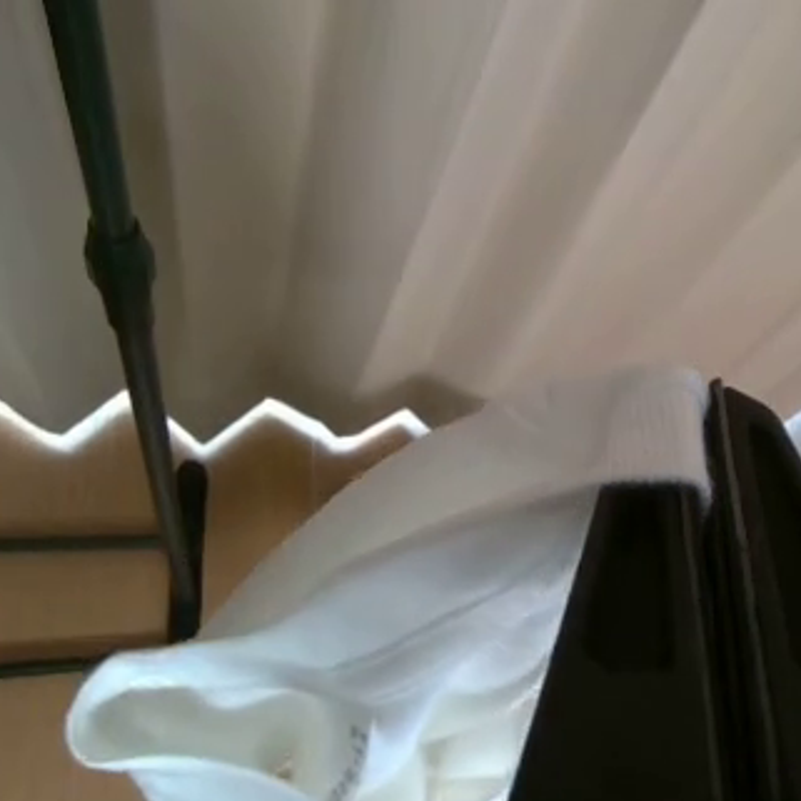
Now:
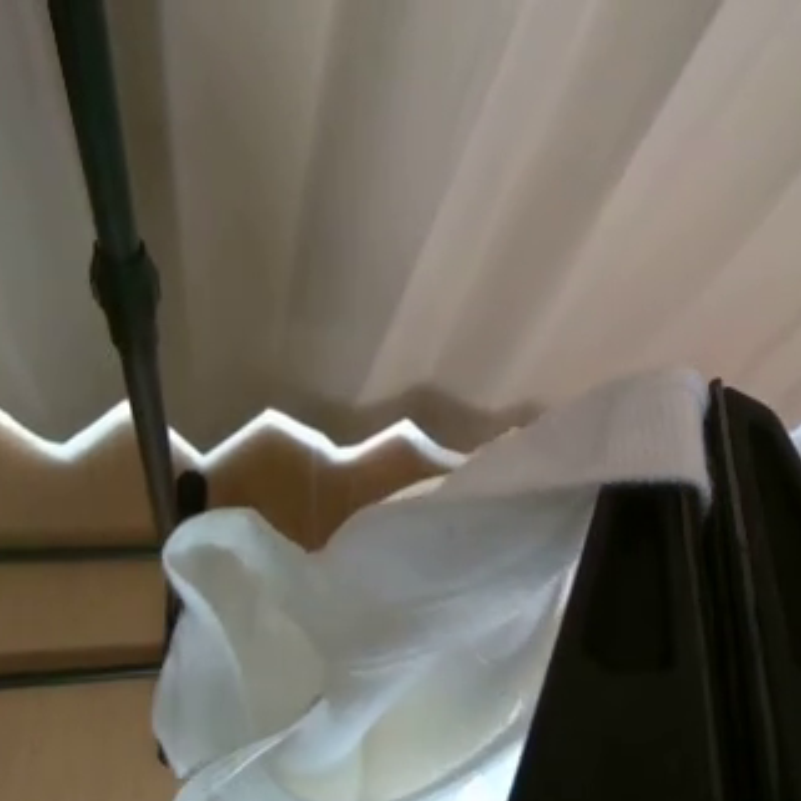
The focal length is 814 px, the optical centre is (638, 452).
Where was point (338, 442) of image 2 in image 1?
[337, 432]
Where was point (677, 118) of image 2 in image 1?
[670, 102]
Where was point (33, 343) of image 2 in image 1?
[32, 333]
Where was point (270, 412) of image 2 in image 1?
[269, 402]
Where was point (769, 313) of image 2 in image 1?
[765, 300]
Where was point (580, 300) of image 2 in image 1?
[576, 288]
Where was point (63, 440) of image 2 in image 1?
[63, 431]
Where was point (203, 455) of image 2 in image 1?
[202, 445]
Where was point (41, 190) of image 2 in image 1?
[37, 179]
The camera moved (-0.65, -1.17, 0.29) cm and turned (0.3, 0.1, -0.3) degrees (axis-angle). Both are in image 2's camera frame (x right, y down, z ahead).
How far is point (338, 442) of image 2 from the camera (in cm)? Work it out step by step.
Match in image 1: (337, 432)
Lens distortion: small
With the camera's turn undone = (337, 432) rotated by (-0.3, -0.1, 0.3) degrees = (336, 435)
Parallax in y = 435 − 442 = -7 px, too small to triangulate
Estimated depth ≈ 127.8 cm
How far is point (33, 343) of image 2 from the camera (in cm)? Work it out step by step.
Match in image 1: (32, 333)
Lens distortion: too large to triangulate
Estimated depth ≈ 91.0 cm
